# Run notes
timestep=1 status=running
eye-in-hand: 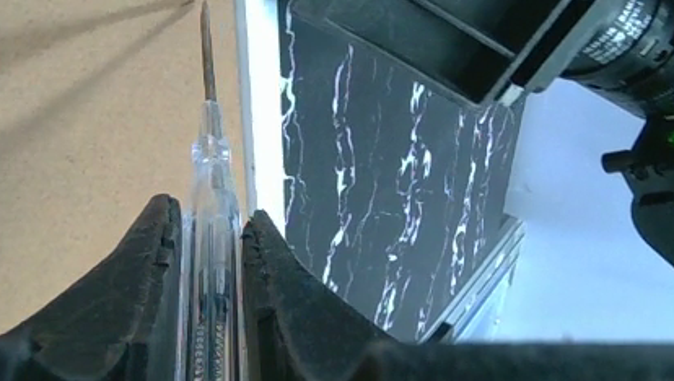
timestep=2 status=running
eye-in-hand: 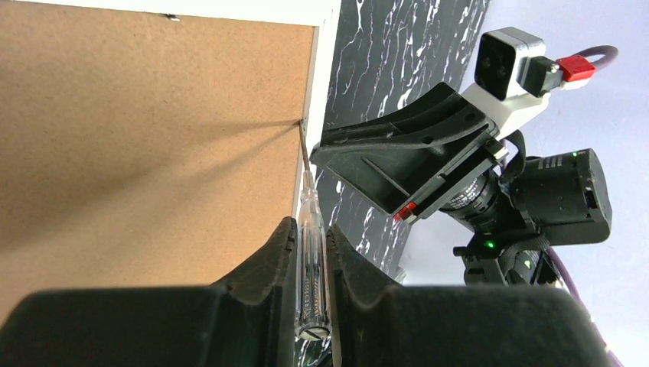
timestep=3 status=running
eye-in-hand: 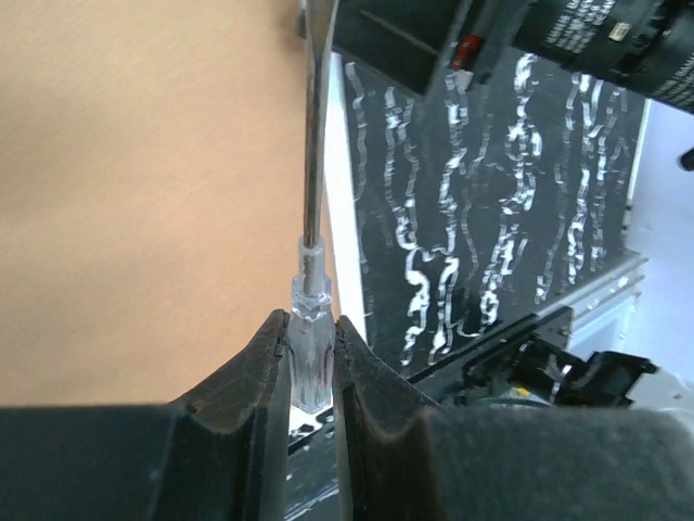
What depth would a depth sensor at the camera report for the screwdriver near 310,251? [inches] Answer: 4.7 inches
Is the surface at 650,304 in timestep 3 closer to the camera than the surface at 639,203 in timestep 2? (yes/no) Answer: no
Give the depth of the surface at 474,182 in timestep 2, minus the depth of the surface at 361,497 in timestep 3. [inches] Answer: 8.3 inches
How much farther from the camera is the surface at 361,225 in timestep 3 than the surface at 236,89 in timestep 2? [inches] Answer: 7.7 inches
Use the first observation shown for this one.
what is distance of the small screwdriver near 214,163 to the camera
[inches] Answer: 6.1 inches
